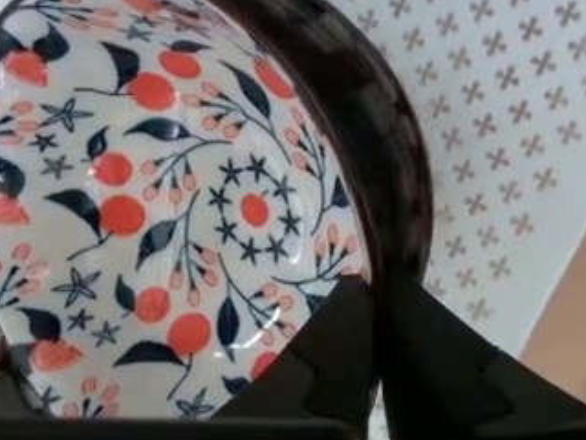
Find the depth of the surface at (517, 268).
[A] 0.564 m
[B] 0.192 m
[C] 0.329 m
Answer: B
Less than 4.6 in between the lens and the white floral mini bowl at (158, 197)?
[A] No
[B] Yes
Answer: A
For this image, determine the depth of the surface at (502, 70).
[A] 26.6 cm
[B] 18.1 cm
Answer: B
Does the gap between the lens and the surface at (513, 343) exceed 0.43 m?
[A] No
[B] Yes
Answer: A
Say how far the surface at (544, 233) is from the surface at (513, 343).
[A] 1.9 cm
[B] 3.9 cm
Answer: B
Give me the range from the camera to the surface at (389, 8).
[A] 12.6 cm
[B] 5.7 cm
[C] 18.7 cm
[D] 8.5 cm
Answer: C
